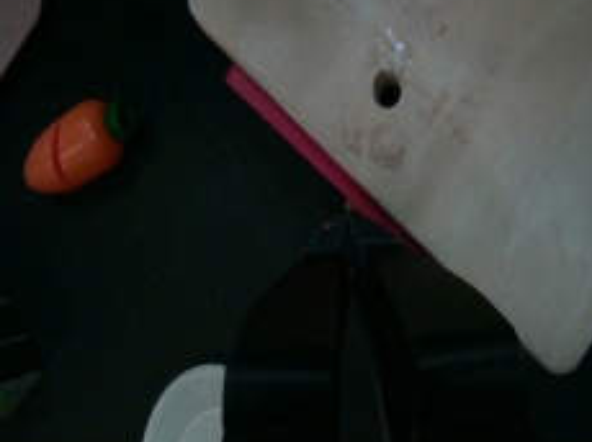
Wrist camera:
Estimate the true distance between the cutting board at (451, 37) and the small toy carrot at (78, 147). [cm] About 23.1 centimeters
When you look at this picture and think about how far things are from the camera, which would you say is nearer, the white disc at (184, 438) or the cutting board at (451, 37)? The cutting board
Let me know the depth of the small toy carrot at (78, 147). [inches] About 9.8 inches
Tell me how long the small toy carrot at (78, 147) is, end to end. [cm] About 7.7 centimeters
